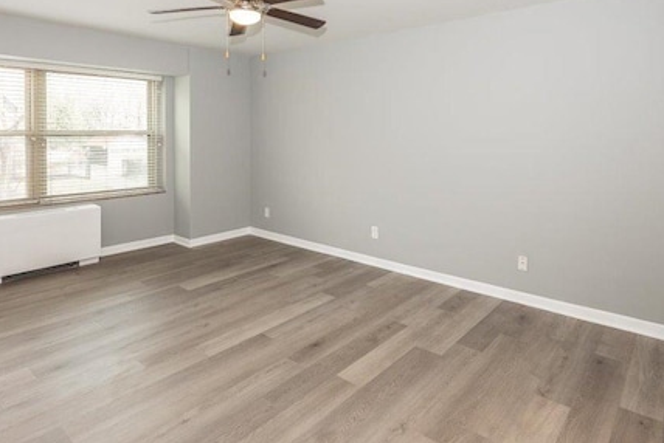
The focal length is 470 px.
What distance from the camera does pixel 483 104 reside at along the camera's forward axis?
409 cm

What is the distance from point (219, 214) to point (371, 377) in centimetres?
389

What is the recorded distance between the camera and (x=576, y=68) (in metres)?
3.55

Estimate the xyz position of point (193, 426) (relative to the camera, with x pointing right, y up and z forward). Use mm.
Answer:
(-678, -1004, 2242)

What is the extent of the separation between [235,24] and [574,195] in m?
2.92

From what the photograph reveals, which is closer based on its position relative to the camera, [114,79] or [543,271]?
[543,271]

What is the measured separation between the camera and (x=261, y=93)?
6.11 m

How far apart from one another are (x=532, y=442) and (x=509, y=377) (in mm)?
622

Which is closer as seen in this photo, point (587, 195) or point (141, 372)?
point (141, 372)

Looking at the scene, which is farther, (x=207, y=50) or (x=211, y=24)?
(x=207, y=50)

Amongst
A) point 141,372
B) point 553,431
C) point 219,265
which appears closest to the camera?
point 553,431

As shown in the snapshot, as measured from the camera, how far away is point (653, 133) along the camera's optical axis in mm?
3220

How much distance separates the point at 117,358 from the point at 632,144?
12.4 feet

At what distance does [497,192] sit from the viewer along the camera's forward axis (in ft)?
13.4

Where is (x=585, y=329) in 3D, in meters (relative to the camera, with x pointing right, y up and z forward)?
(1.89, -0.81, 3.48)

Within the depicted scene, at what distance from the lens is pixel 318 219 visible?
18.5 feet

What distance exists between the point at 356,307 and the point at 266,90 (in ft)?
11.2

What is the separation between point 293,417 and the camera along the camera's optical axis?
7.66 feet

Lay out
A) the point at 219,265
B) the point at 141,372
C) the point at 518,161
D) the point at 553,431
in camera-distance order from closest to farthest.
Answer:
1. the point at 553,431
2. the point at 141,372
3. the point at 518,161
4. the point at 219,265

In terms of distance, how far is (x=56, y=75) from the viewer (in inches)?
190

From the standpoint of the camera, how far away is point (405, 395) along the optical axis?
8.38 ft

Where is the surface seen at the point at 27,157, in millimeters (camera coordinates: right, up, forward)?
(-3085, 646, 4718)

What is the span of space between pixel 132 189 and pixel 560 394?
4.99 metres
